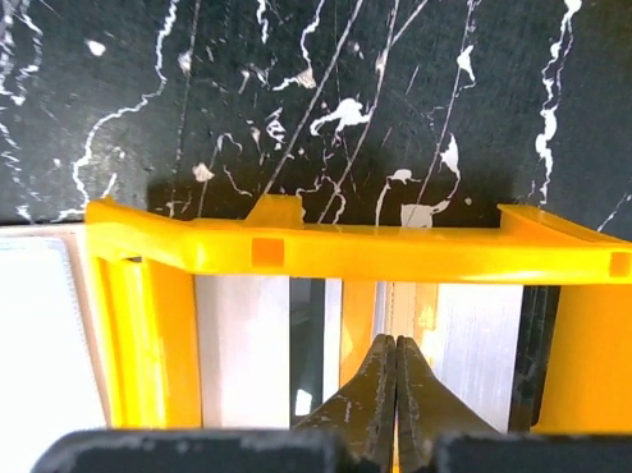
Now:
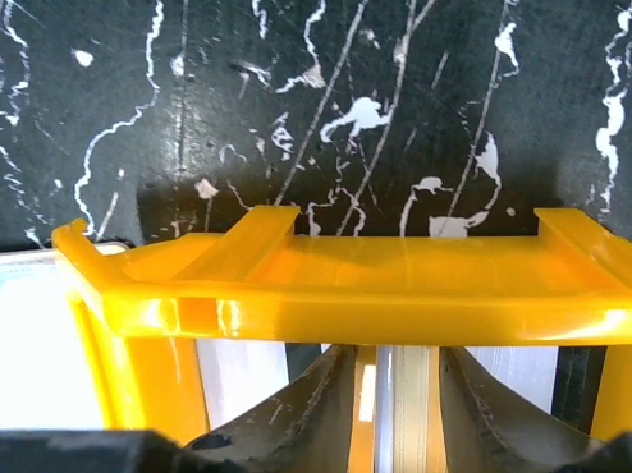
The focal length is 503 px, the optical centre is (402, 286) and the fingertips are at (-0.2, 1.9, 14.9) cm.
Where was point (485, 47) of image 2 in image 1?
[449, 64]
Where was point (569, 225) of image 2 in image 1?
[521, 209]
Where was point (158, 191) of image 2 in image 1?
[156, 173]
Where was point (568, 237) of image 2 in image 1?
[524, 216]
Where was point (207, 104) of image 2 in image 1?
[210, 96]
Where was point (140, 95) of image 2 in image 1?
[147, 84]
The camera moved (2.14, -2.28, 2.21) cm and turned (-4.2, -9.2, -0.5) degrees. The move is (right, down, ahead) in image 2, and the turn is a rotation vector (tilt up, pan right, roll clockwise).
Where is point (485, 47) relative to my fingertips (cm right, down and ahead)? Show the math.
Same point in image 1: (449, 64)
Lens distortion: small
With the camera's turn undone = (449, 64) rotated by (4.2, 9.2, 0.5) degrees = (538, 12)
Parallax in x = 538 - 485 = 53 px
Pixels from centre = 538 - 402 = 136 px
Depth = (focal length · move right - pixels from centre · move ahead) / parallax = (503 · 2.14 - 136 · 2.21) / 53 = (1076.42 - 300.56) / 53 = 775.86 / 53 = 14.6 cm
Right of the camera = (x - centre x) · depth / focal length = (485 - 402) · 14.6 / 503 = 2.4 cm
Down from the camera = (y - centre y) · depth / focal length = (47 - 286) · 14.6 / 503 = -6.9 cm
Offset = (right, down, depth) - fingertips = (2.4, -6.9, 14.6) - (-0.2, 1.9, 14.9) = (2.6, -8.8, -0.3) cm
Would closing now pinch that exact spot? no
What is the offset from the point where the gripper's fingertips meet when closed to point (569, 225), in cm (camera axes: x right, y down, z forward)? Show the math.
Same point in image 1: (521, 209)
Lens distortion: small
With the camera's turn undone = (521, 209) rotated by (4.2, 9.2, 0.5) degrees = (614, 167)
Parallax in y = 167 - 225 = -58 px
Pixels from centre = 167 - 286 = -119 px
Depth = (focal length · move down - pixels from centre · move ahead) / parallax = (503 · (-2.28) - (-119) · 2.21) / (-58) = (-1146.84 - (-262.99)) / (-58) = -883.85 / (-58) = 15.2 cm
Right of the camera = (x - centre x) · depth / focal length = (569 - 402) · 15.2 / 503 = 5.0 cm
Down from the camera = (y - centre y) · depth / focal length = (225 - 286) · 15.2 / 503 = -1.8 cm
Offset = (right, down, depth) - fingertips = (5.0, -1.8, 15.2) - (-0.2, 1.9, 14.9) = (5.2, -3.7, 0.3) cm
Would closing now pinch that exact spot? no
